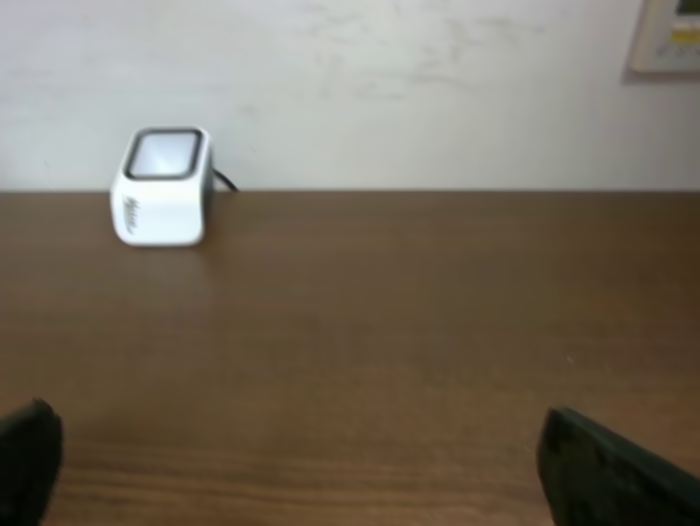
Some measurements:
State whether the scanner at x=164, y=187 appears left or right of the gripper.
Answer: left
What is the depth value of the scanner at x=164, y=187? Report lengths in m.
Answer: 0.486
